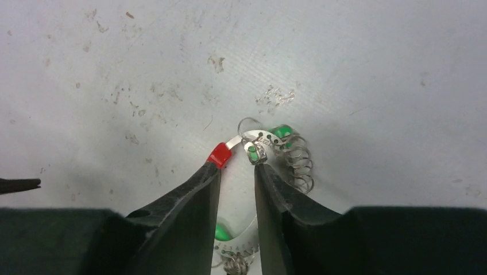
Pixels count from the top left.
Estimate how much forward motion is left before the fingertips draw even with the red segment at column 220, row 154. 6.8 centimetres
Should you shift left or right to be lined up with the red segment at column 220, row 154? left
